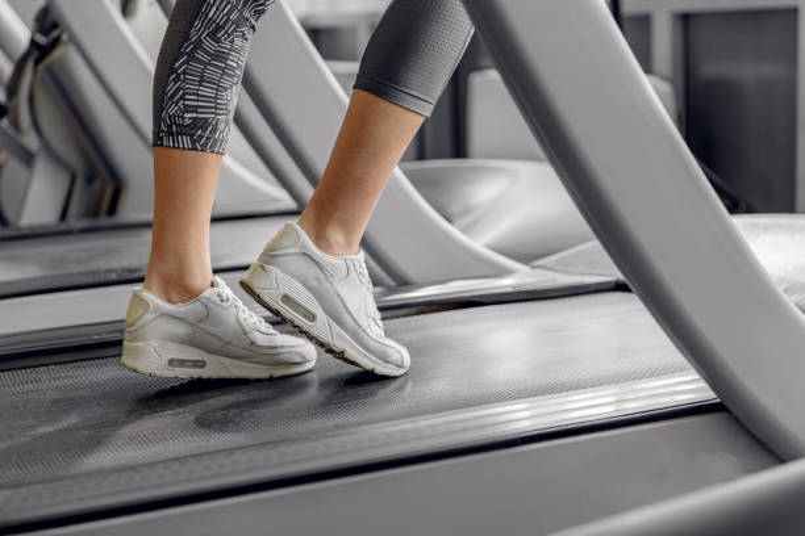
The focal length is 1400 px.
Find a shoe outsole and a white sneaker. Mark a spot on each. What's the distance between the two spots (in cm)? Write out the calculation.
Shoe outsole: pixel (211, 369), depth ≈ 197.0 cm
White sneaker: pixel (208, 339), depth ≈ 194.1 cm
Difference in the image plane ≈ 4.4 cm
Depth difference = 197.0 − 194.1 = 2.9 cm
Straight-line distance = √(difference in the image plane² + depth difference²) = √(4.4² + 2.9²) = 5.3 cm
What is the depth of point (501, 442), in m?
1.769
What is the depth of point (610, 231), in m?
1.721
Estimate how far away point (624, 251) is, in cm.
172.9
